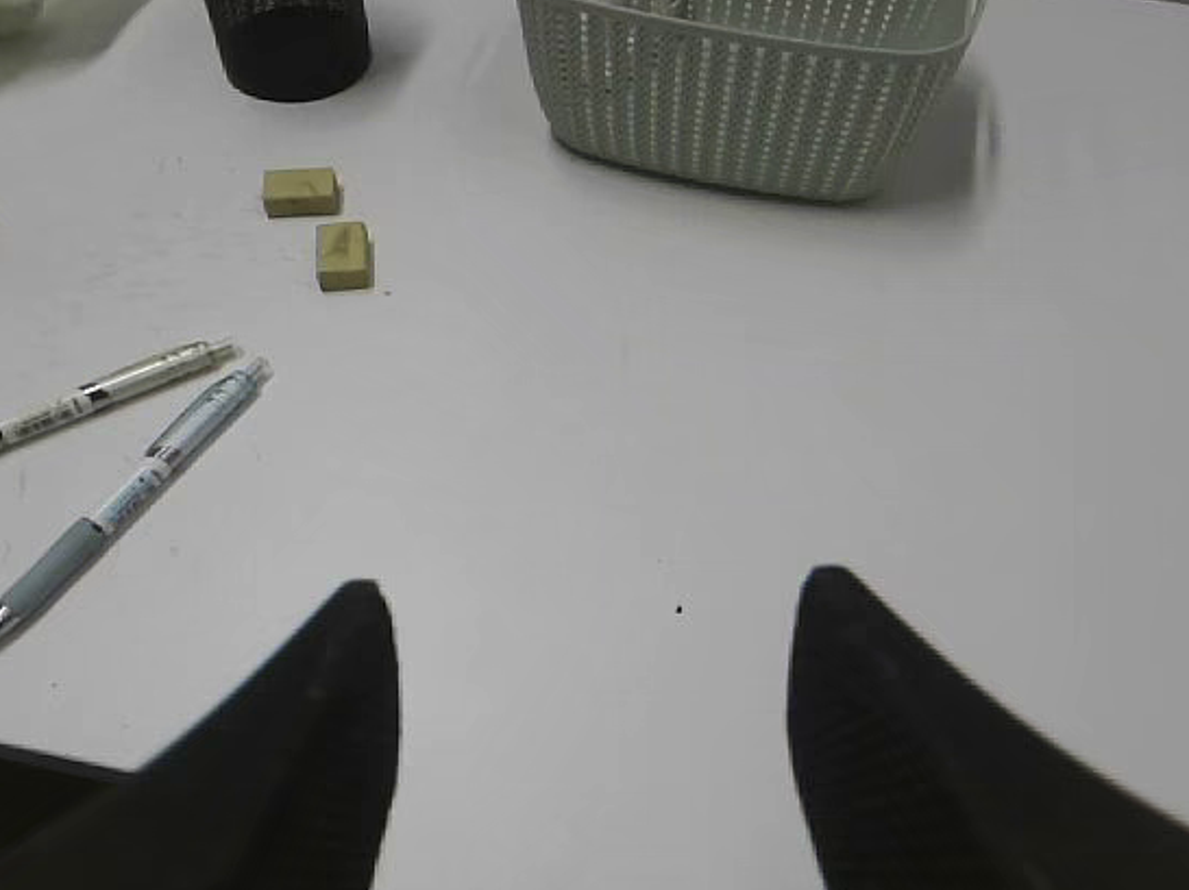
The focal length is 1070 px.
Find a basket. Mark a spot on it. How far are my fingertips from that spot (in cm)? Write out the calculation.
Where the fingertips would meet: at (599, 654), depth ~ 12.1 cm
Basket: at (745, 79), depth ~ 45.4 cm
Ahead = object depth - fingertip depth = 45.4 - 12.1 = 33.3 cm
Right of the fingertips ~ 5.9 cm
Down from the fingertips ~ -17.4 cm
Total distance = sqrt(ahead**2 + right**2 + down**2) = sqrt(33.3**2 + 5.9**2 + (-17.4)**2) = 38.0 cm
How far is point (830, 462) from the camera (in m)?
0.415
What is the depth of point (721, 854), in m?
0.325
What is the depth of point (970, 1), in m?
0.480
